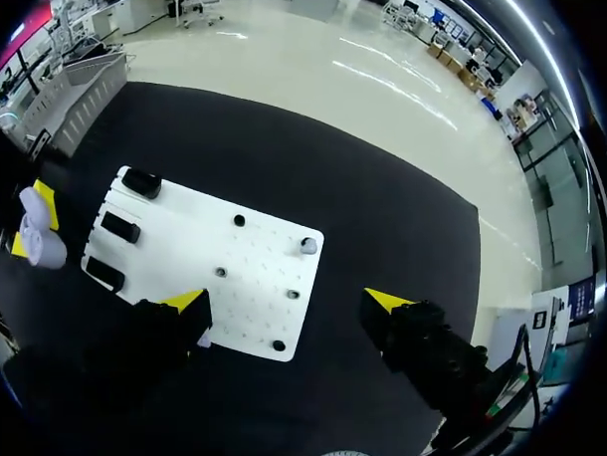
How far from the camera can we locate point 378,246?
0.905 ft

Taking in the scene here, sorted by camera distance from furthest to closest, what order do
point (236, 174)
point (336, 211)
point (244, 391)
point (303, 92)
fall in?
point (303, 92) > point (336, 211) > point (236, 174) > point (244, 391)

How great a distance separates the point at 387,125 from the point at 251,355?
16.59 inches

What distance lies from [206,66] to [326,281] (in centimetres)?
40.8

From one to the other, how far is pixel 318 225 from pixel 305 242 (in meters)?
0.04

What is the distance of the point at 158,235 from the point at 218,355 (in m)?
0.15

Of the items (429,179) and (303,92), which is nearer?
(303,92)

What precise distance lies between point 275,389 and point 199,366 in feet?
0.29

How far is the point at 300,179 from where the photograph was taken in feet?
0.89

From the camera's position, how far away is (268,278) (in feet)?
0.73

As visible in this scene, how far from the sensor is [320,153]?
0.29 meters

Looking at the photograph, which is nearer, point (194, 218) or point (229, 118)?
point (194, 218)

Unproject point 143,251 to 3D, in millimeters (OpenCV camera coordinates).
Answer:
(-183, 29, 191)

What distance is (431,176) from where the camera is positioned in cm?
35.5

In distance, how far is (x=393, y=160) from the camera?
33.3 cm

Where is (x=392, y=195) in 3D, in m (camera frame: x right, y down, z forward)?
(0.141, -0.050, 0.309)

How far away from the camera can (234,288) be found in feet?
0.69

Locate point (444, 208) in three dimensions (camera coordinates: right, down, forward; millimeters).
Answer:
(273, -34, 341)

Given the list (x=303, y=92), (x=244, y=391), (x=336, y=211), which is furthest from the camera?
(x=303, y=92)

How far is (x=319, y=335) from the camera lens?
0.22m

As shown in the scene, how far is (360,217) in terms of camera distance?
0.28 meters

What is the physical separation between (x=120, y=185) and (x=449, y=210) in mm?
552

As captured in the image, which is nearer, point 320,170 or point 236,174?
point 236,174
